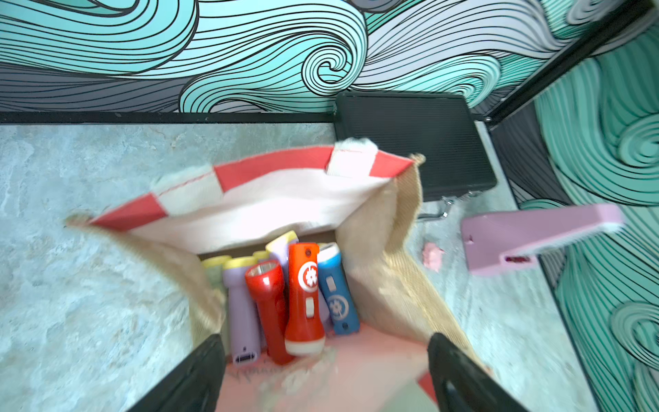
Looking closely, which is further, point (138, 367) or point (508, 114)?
point (508, 114)

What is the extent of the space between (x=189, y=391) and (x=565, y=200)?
2.373 feet

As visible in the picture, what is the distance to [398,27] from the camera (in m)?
0.377

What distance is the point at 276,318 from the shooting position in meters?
0.284

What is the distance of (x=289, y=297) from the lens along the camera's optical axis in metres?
0.279

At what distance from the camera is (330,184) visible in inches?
8.68

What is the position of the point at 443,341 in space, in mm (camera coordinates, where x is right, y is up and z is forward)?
(43, -45, 84)

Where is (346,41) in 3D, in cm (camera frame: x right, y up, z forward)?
(3.6, 26.2, 38.3)

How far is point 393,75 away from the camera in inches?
18.26

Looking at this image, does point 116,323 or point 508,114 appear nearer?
point 116,323

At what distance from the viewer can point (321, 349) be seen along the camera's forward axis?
0.866ft

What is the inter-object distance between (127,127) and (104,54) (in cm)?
10.4

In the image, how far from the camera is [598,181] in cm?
45.8

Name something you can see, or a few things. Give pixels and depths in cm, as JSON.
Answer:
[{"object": "red flashlight", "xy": [267, 310], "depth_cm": 28.3}, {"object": "orange-red flashlight", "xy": [305, 299], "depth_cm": 27.2}, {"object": "blue flashlight", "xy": [336, 304], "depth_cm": 31.6}, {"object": "lilac flashlight", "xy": [241, 313], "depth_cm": 29.4}]

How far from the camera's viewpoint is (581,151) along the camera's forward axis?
47.7 cm

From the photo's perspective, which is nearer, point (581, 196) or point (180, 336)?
point (180, 336)

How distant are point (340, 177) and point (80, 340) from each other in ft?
1.273

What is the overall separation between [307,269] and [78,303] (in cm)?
31.4
